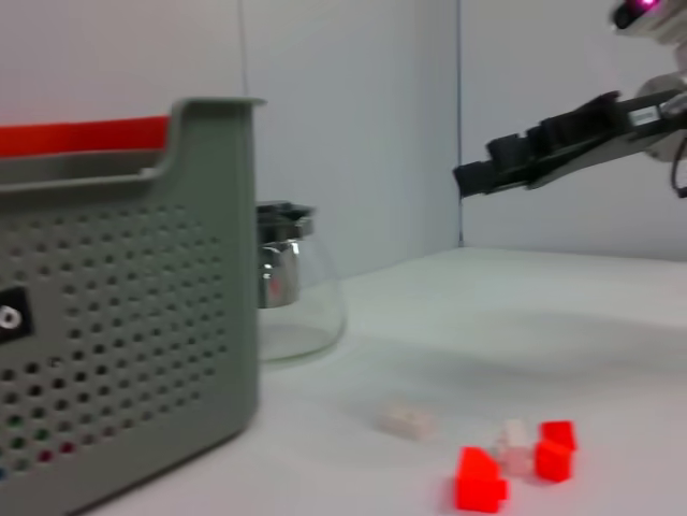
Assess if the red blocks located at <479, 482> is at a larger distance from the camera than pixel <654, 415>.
No
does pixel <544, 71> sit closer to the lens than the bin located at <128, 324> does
No
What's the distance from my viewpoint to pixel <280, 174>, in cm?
72.5 cm
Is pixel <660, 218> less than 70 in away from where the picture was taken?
Yes
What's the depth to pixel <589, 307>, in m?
0.624 m
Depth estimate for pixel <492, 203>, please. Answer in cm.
95.5 cm
